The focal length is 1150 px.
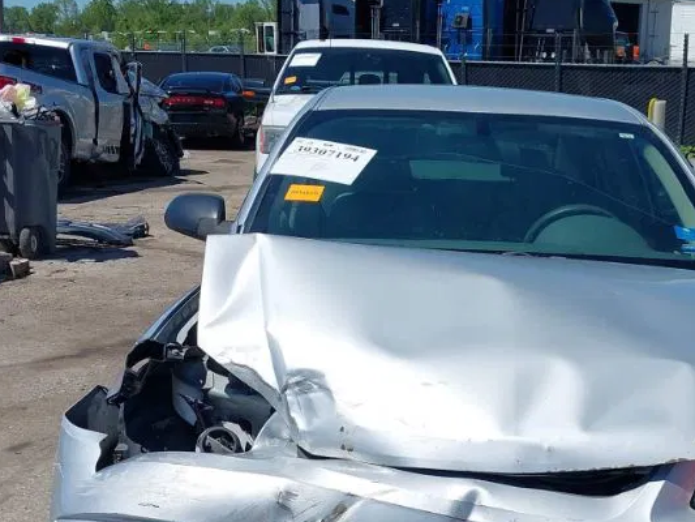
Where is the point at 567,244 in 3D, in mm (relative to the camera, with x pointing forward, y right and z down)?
(3794, 733, -55)

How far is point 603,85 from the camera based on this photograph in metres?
23.5

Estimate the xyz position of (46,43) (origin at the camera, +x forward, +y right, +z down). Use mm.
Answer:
(15216, -3818, -2749)

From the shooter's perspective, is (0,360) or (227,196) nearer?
(0,360)

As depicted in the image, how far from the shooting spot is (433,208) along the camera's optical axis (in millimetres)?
3965

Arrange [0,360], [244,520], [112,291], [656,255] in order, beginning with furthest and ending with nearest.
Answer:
[112,291]
[0,360]
[656,255]
[244,520]

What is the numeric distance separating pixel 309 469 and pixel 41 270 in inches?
291

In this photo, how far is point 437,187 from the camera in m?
4.05

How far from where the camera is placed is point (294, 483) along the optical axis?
2.47m

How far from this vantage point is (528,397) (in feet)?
8.54

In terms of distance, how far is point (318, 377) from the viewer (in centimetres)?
272

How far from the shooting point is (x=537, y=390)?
2.62 m

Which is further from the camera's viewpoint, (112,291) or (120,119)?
(120,119)

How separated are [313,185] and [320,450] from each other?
1653mm

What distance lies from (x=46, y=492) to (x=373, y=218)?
5.85ft

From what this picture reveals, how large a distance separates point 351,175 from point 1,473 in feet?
6.62

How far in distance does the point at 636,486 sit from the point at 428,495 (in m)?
0.48

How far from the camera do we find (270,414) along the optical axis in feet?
9.53

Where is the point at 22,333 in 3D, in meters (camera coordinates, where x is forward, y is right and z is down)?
(7.37, -2.03, 0.46)

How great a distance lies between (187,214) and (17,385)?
2179 mm

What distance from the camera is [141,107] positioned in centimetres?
1630

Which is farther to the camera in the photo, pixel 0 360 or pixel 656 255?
pixel 0 360

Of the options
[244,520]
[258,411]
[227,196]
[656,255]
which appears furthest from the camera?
[227,196]
